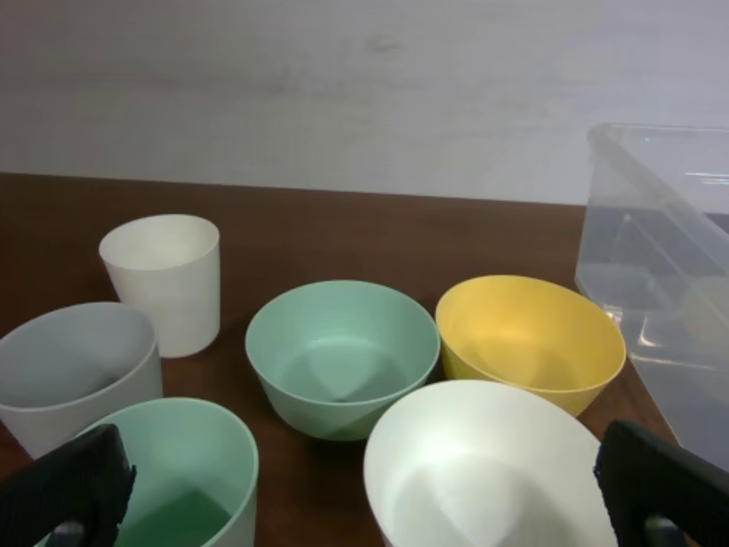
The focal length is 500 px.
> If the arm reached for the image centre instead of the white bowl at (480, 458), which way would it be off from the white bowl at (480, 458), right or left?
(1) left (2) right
1
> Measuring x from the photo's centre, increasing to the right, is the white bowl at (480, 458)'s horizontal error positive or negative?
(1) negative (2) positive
2
